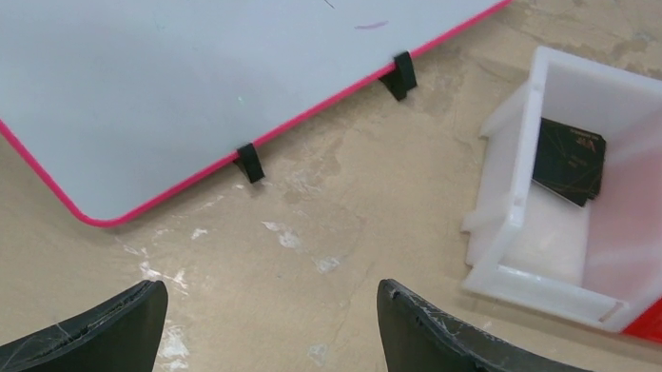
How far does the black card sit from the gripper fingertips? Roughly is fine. around 33 cm
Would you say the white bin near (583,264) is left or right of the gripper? right
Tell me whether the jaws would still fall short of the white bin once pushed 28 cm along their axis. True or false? false
